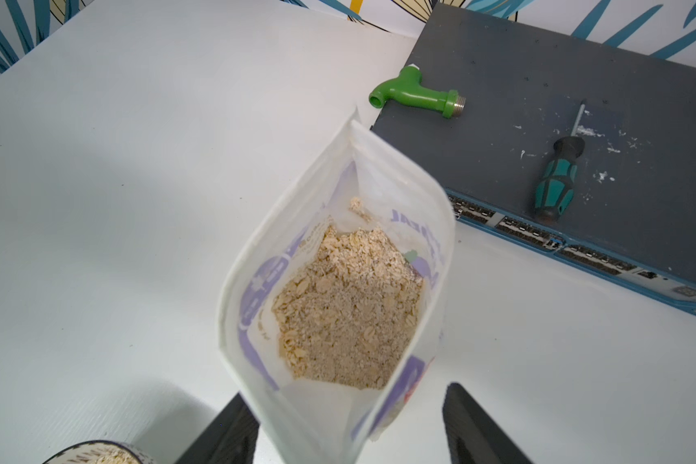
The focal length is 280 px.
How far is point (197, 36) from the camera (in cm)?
45.7
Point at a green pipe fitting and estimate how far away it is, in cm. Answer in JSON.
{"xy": [401, 89], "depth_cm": 31.5}
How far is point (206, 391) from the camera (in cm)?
26.1
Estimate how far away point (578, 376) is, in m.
0.260
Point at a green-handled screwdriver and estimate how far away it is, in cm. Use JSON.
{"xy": [553, 194], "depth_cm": 25.0}
